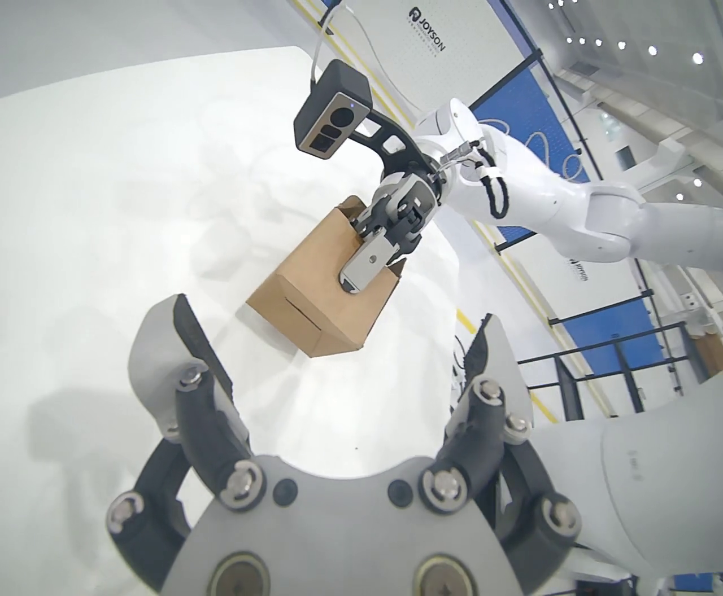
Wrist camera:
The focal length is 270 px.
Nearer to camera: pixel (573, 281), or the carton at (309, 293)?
carton at (309, 293)
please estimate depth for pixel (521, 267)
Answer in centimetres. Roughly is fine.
319
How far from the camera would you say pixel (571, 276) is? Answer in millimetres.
2957
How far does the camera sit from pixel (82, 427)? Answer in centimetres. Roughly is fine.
15
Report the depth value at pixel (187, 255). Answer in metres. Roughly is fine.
0.23
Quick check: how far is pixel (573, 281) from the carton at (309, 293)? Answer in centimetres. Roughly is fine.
384
